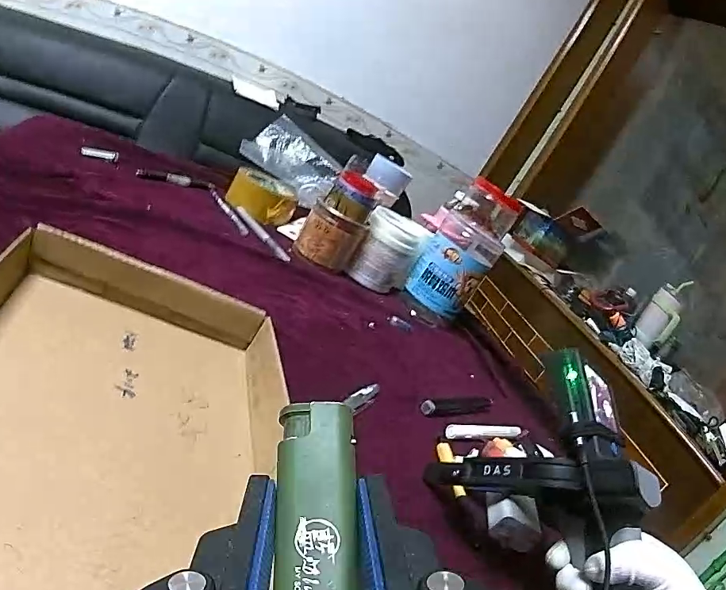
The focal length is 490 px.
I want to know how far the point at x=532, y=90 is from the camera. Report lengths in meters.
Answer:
Approximately 1.975 meters.
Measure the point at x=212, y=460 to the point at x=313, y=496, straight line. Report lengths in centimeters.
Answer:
Close to 18.0 centimeters.
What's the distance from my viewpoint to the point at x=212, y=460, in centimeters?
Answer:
I'd estimate 25.8 centimeters.
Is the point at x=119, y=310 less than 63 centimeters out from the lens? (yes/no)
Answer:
yes
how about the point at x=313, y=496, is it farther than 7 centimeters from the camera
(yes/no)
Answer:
yes
